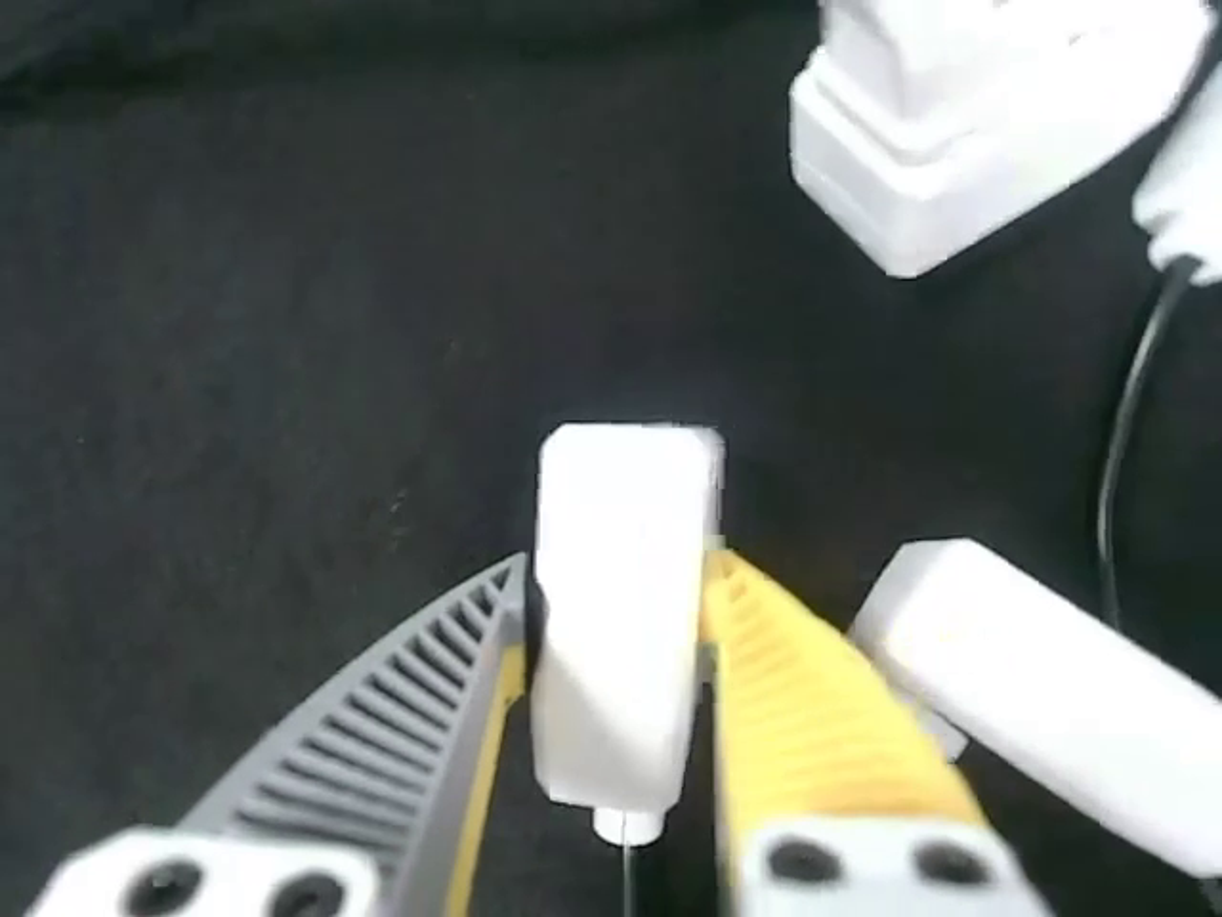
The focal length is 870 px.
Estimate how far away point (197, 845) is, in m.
0.07
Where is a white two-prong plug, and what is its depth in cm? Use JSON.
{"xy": [611, 633], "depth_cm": 11.0}
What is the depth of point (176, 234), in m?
0.13
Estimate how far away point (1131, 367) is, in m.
0.13
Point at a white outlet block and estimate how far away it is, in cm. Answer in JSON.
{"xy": [955, 134], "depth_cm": 10.7}
